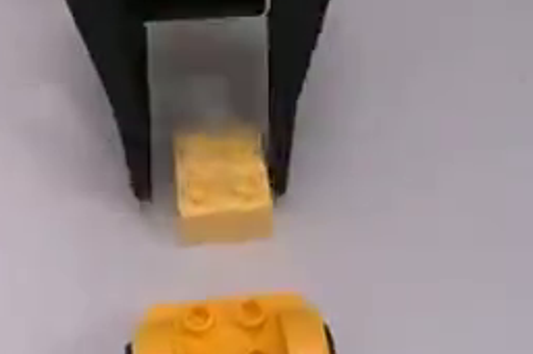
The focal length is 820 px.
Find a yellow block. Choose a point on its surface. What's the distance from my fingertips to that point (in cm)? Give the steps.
Where the fingertips would meet: pixel (194, 353), depth ≈ 9.5 cm
Yellow block: pixel (225, 200), depth ≈ 28.4 cm
Forward = object depth - fingertip depth = 28.4 - 9.5 = 18.9 cm
Right of the fingertips ≈ 1.2 cm
Down from the fingertips ≈ 1.5 cm
Straight-line distance = √(forward² + right² + down²) = √(18.9² + 1.2² + 1.5²) = 19.0 cm
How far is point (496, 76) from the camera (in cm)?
34.1
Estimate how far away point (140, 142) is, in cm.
28.9
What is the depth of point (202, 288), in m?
0.278
